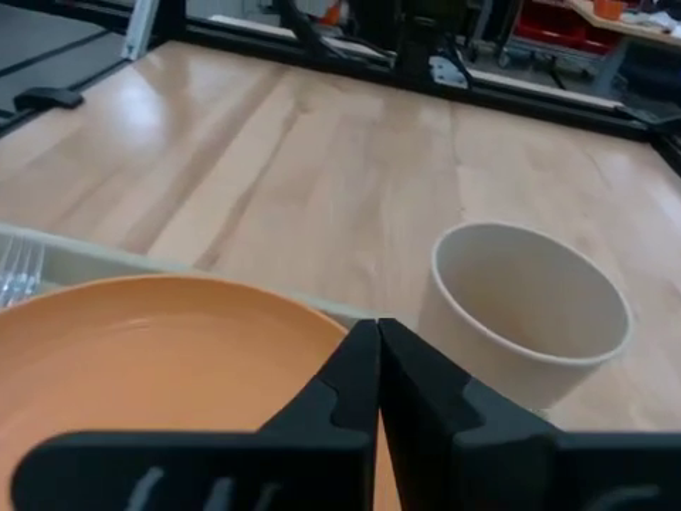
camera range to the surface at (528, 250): 0.21 meters.
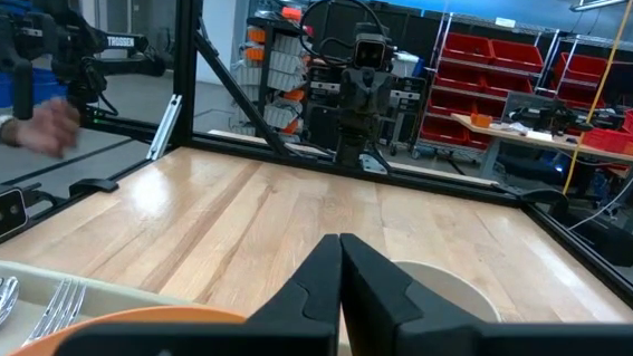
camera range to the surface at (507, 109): 2.54 meters.
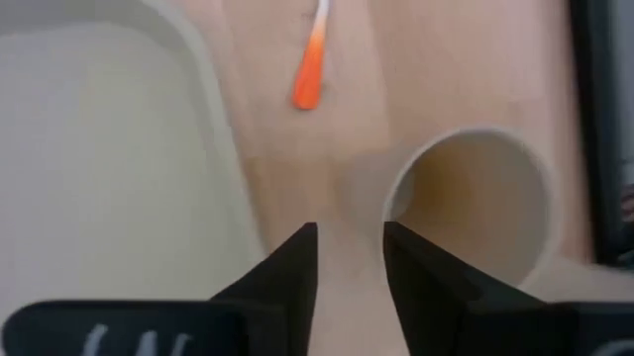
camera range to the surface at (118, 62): 0.18 meters.
